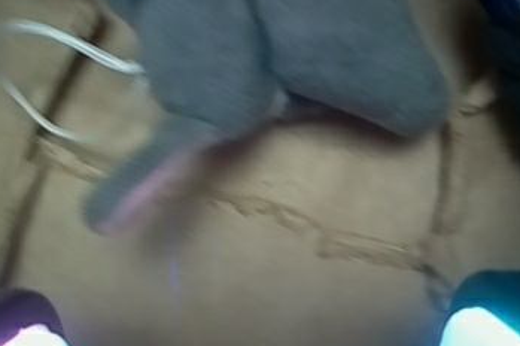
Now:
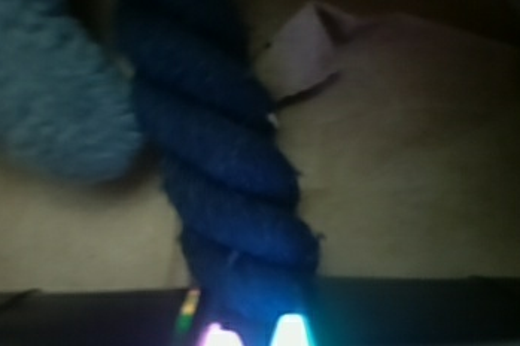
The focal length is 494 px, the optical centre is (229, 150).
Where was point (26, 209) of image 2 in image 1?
[336, 164]
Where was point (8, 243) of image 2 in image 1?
[327, 187]
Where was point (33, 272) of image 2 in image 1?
[347, 203]
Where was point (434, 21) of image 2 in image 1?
out of view
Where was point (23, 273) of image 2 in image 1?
[340, 205]
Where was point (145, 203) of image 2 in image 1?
[415, 153]
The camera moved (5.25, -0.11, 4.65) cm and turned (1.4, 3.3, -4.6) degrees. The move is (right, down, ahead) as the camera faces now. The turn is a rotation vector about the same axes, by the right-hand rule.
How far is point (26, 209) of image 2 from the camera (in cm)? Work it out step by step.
In image 1: (336, 164)
Lens distortion: small
Without the rotation = (336, 164) rotated by (-1.4, -3.3, 4.6) degrees = (305, 183)
Disparity in x = 305 − 26 = 279 px
Pixels from centre = 305 − 229 = 76 px
Depth = (focal length × move right − pixels from centre × move ahead) ÷ disparity = (494 × 5.25 − 76 × 4.65) ÷ 279 = (2593.5 − 353.4) ÷ 279 = 2240.1 ÷ 279 = 8.0 cm
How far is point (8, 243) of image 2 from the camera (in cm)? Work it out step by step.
In image 1: (327, 187)
Lens distortion: small
Without the rotation = (327, 187) rotated by (-1.4, -3.3, 4.6) degrees = (294, 205)
Disparity in x = 294 − 8 = 286 px
Pixels from centre = 294 − 229 = 65 px
Depth = (focal length × move right − pixels from centre × move ahead) ÷ disparity = (494 × 5.25 − 65 × 4.65) ÷ 286 = (2593.5 − 302.25) ÷ 286 = 2291.25 ÷ 286 = 8.0 cm
